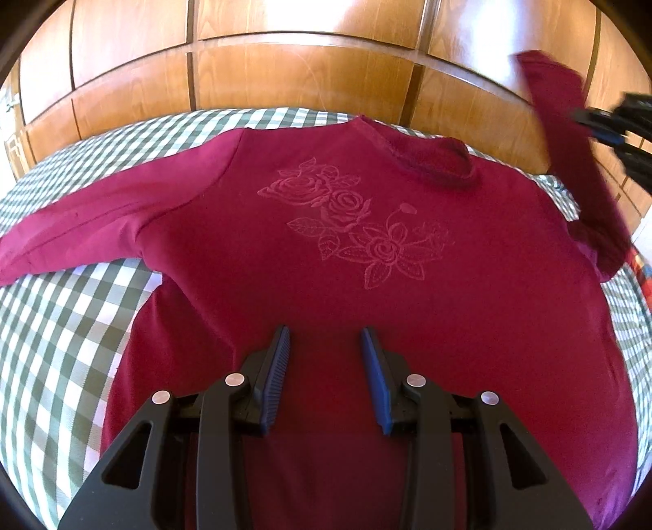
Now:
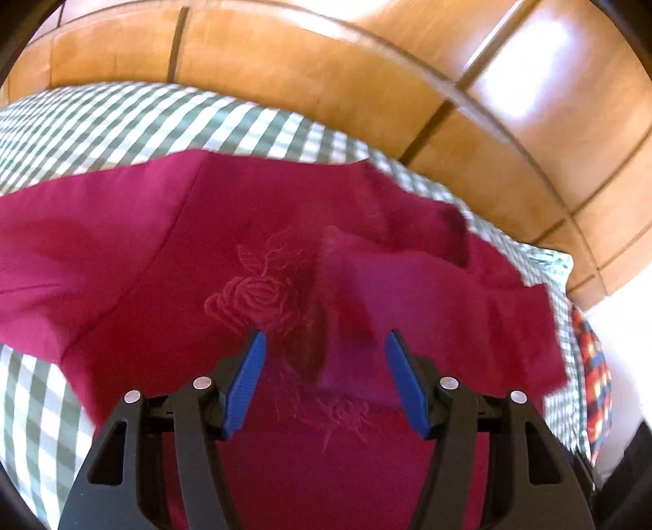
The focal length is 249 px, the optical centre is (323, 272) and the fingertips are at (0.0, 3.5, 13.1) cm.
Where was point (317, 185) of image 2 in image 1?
[330, 134]
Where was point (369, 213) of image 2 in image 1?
[377, 145]
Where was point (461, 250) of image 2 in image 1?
[467, 166]
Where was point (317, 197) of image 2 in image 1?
[331, 140]
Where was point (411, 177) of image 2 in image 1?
[409, 130]
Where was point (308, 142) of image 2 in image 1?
[318, 119]
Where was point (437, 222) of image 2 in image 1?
[439, 149]
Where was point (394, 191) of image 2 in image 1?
[393, 131]
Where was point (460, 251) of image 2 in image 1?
[467, 166]
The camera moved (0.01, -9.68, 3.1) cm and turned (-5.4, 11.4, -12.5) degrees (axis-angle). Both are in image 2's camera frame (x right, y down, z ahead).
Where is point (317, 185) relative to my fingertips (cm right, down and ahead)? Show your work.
Same point in image 1: (330, 134)
Lens distortion: too large to triangulate
Depth by eye ~ 18.5 cm
Right of the camera ~ -0.5 cm
Down from the camera ~ -6.8 cm
From the fingertips = (right, down, depth) - fingertips = (-0.5, -6.8, 18.5) - (0.0, 3.5, 13.1) = (-0.5, -10.3, 5.4) cm
Would the fingertips close on that exact spot? no
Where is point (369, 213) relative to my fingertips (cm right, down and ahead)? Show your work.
Same point in image 1: (377, 145)
Lens distortion: too large to triangulate
Depth by eye ~ 18.7 cm
Right of the camera ~ 3.6 cm
Down from the camera ~ -4.6 cm
From the fingertips = (right, down, depth) - fingertips = (3.6, -4.6, 18.7) - (0.0, 3.5, 13.1) = (3.6, -8.1, 5.6) cm
Would the fingertips close on that exact spot? no
